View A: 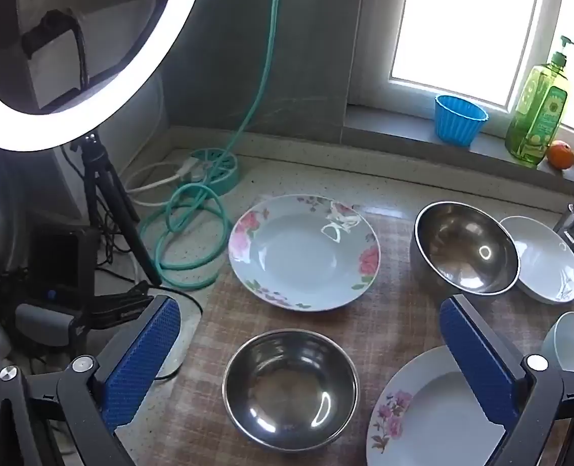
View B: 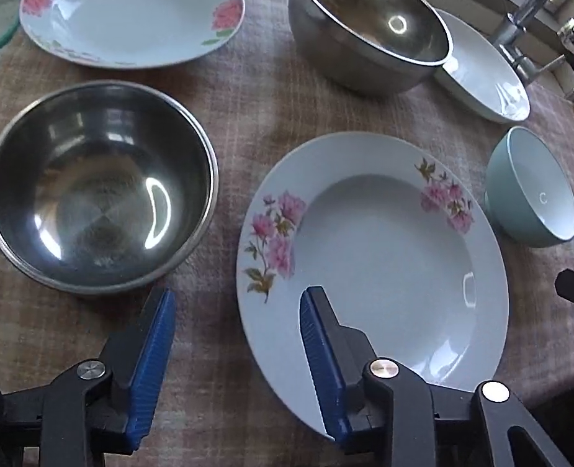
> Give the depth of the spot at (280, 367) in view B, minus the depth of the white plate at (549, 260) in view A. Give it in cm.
-20.2
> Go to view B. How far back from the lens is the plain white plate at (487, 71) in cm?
41.2
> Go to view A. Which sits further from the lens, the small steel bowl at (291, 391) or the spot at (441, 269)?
spot at (441, 269)
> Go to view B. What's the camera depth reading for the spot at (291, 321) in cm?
19.4
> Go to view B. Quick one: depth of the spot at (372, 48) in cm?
23.0
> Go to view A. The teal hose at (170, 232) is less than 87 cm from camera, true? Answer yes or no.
yes
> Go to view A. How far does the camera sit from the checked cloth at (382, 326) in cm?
32.4
